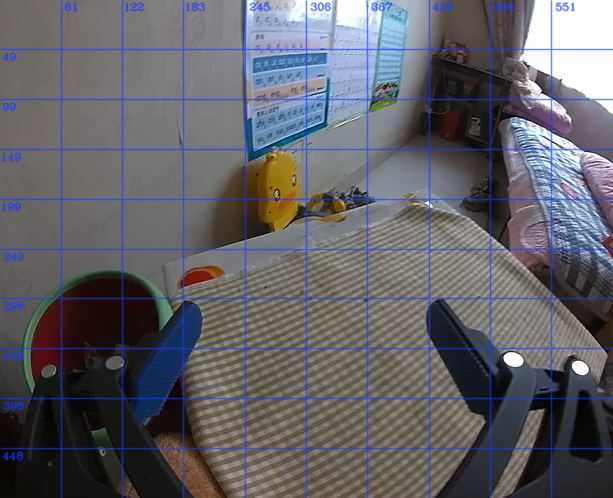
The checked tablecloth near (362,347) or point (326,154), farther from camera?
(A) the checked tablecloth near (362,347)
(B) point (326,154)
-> (B)
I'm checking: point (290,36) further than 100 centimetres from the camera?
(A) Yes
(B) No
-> (B)
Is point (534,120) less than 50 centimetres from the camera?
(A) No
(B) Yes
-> (A)
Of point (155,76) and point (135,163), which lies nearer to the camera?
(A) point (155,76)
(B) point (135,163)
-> (A)
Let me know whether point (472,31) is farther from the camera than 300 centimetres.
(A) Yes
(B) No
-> (B)
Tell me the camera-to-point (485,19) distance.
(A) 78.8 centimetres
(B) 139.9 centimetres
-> (B)
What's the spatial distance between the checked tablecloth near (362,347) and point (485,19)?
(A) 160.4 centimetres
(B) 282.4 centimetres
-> (B)
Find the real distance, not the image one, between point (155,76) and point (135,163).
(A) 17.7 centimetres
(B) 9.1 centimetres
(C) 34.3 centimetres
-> (A)
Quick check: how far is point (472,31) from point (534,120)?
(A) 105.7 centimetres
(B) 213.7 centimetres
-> (A)
